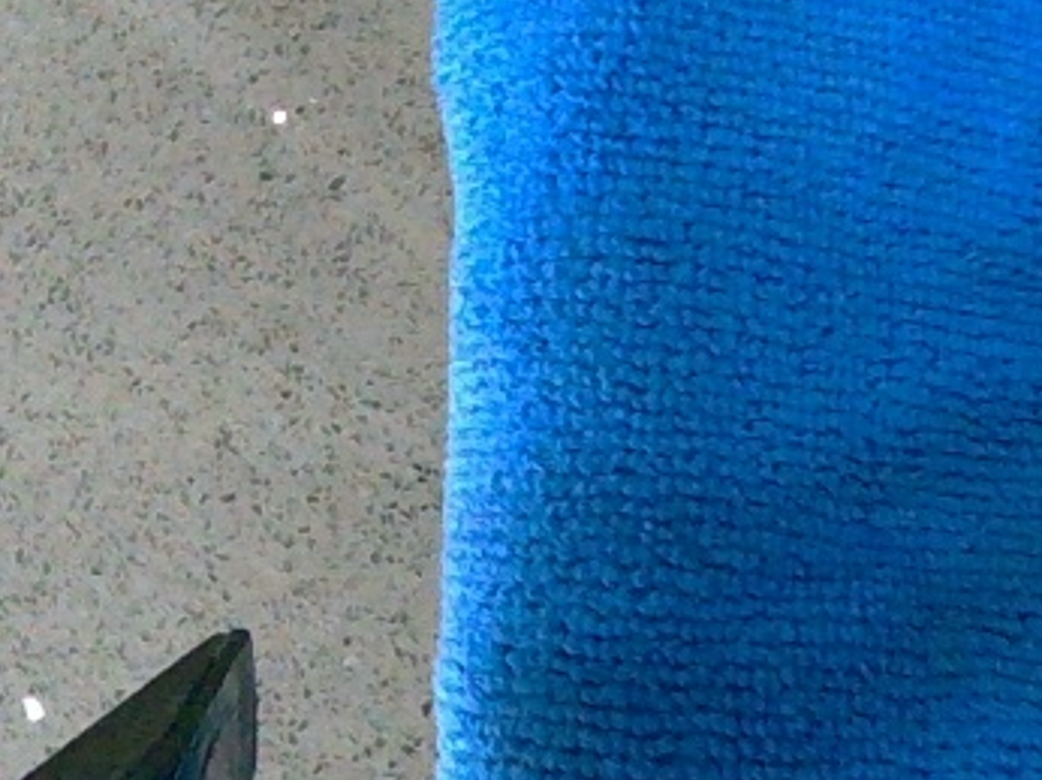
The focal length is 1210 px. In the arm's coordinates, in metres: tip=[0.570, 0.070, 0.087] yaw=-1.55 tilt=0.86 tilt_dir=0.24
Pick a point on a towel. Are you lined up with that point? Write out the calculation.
Towel: pixel (880, 489)
Going straight down, the gripper lands at: (740, 692)
Offset right in the picture ≈ 0.013 m
Offset up in the picture ≈ 0.021 m
Picture right, in the arm's axes = (cos(yaw), sin(yaw)) = (cos(-1.55), sin(-1.55)) = (0.021, -1.000)
Picture up, in the arm's axes = (-sin(yaw), cos(yaw)) = (1.000, 0.021)
Move = offset right · picture right + offset up · picture up = 0.013 · (0.021, -1.000) + 0.021 · (1.000, 0.021) = (0.021, -0.013) m
New position = tip + move = (0.570, 0.070) + (0.021, -0.013) = (0.591, 0.057) m
Distance to move = √(0.021² + (-0.013)²) = 0.025 m
Lined up (within 0.02 m)? 0.025 ≥ 0.02, so no
